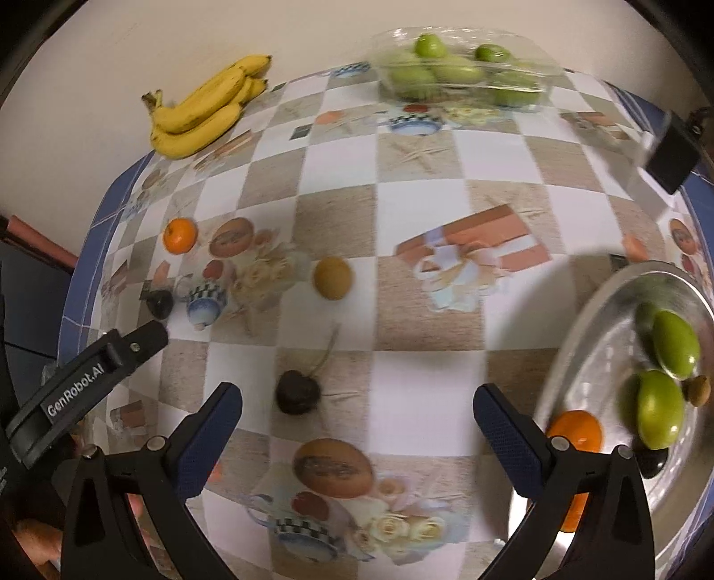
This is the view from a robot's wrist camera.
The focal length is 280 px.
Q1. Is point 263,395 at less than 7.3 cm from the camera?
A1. No

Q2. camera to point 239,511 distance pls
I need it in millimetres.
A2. 150

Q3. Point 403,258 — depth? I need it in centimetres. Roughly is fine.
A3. 17

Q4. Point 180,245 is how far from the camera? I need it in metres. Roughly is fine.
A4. 0.22

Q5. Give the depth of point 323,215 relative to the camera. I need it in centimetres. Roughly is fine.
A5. 20

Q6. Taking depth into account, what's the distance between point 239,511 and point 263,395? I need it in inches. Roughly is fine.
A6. 4

